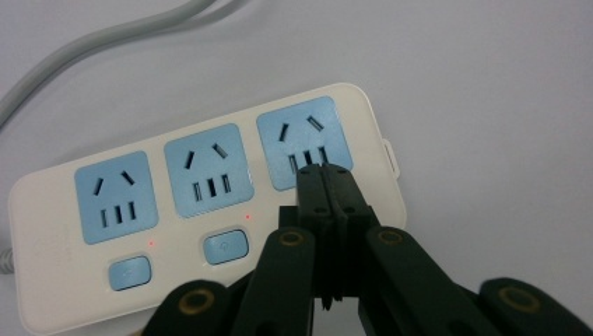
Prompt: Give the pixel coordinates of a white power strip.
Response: (211, 210)

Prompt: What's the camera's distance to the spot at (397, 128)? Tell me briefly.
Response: The depth is 15.6 cm.

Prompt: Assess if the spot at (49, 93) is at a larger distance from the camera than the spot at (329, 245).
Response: yes

